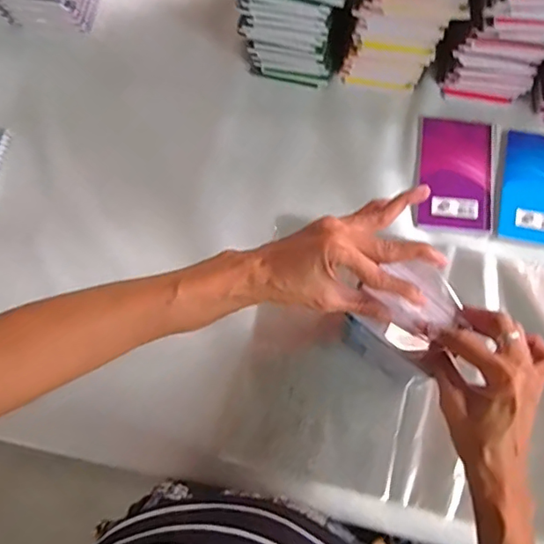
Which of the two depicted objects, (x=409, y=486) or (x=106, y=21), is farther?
(x=106, y=21)

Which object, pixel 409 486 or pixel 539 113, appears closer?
pixel 409 486

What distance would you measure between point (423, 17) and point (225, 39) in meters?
0.25

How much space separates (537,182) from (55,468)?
1331mm

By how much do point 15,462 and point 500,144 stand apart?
134.4cm

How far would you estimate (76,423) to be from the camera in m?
0.57

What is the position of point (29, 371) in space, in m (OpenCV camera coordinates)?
(-0.157, 0.063, 0.388)

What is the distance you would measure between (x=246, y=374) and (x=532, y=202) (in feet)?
1.18

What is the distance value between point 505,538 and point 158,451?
0.33m

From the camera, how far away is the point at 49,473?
1.45 m

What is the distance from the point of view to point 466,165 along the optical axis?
1.933 feet

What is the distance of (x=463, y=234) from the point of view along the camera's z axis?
1.893 ft

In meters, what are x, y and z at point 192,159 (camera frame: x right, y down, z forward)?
(-0.090, -0.131, 0.635)

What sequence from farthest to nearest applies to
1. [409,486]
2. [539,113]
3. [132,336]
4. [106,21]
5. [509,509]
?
[106,21]
[539,113]
[409,486]
[132,336]
[509,509]

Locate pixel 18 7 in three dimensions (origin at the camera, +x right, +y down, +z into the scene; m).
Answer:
(-0.299, -0.315, 0.657)

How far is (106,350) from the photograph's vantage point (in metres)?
0.41

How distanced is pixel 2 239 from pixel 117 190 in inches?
5.21

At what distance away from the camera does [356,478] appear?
54.4 cm

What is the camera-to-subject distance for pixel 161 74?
654mm

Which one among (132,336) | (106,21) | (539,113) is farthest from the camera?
(106,21)

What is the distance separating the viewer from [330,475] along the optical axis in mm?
545

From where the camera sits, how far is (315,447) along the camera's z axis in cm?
54.7

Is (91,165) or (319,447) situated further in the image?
(91,165)
